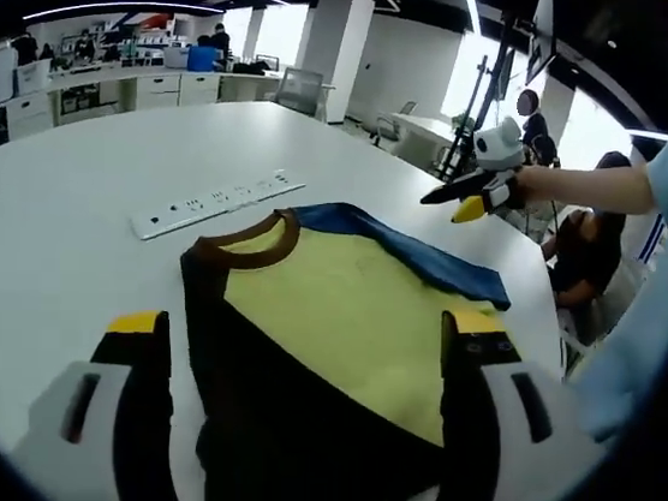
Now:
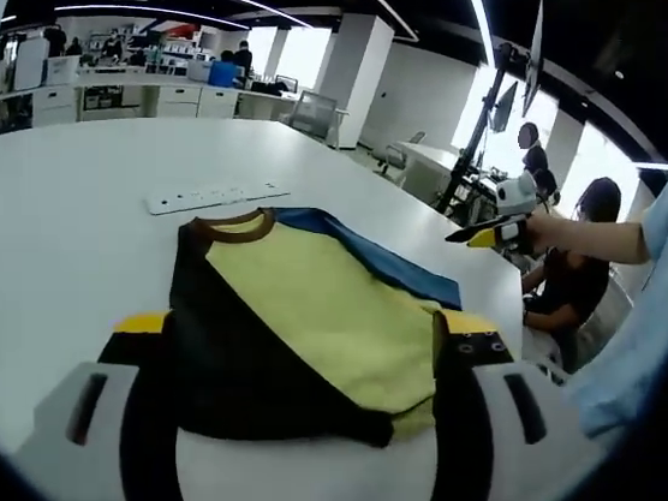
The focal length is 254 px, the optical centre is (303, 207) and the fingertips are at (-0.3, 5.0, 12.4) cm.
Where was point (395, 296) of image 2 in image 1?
[448, 302]
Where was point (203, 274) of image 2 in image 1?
[225, 320]
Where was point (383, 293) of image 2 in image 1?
[435, 301]
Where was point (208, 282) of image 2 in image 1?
[233, 329]
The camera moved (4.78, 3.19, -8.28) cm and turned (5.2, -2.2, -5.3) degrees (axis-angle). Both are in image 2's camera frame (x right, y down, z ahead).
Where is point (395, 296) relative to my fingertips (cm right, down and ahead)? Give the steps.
Match in image 1: (448, 302)
Lens distortion: too large to triangulate
Estimated depth ≈ 31.2 cm
Right of the camera ≈ 12.5 cm
Down from the camera ≈ 12.0 cm
Offset = (right, down, depth) - fingertips = (12.5, 12.0, 31.2) - (-0.3, 5.0, 12.4) = (12.8, 7.0, 18.8) cm
Is that point where the fingertips would close? no
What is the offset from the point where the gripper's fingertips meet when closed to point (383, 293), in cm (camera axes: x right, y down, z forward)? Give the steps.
Match in image 1: (435, 301)
Lens distortion: too large to triangulate
Estimated depth ≈ 31.9 cm
Right of the camera ≈ 11.0 cm
Down from the camera ≈ 11.8 cm
Offset = (right, down, depth) - fingertips = (11.0, 11.8, 31.9) - (-0.3, 5.0, 12.4) = (11.3, 6.8, 19.5) cm
Is that point where the fingertips would close? no
